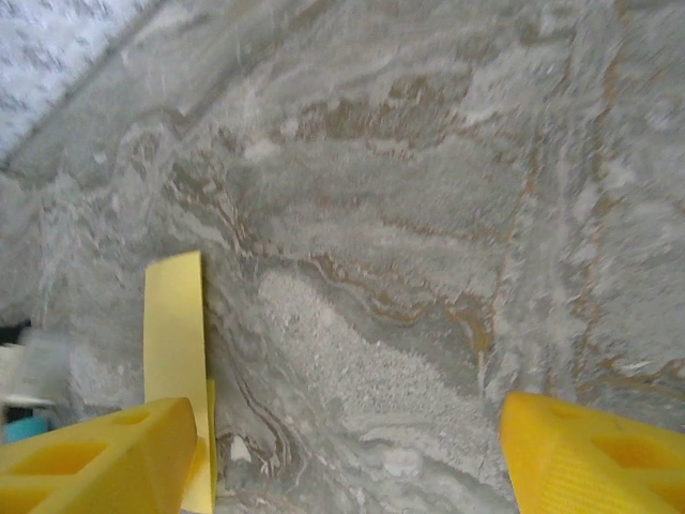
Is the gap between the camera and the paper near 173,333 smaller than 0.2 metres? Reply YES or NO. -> NO.
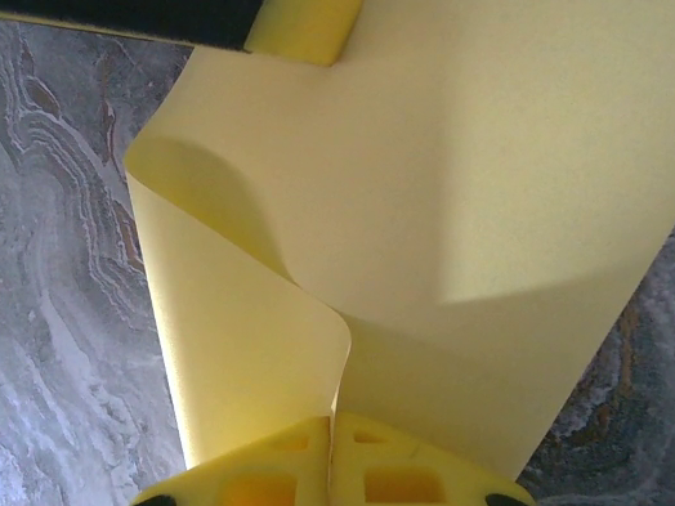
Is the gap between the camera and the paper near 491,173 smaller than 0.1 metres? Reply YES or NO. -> YES.
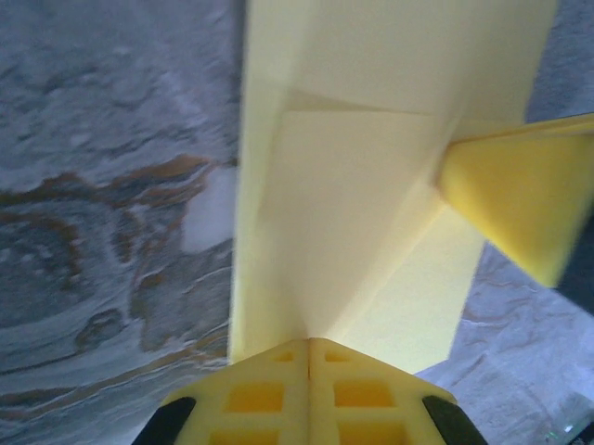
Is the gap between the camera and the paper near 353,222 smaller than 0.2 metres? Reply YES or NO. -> YES.
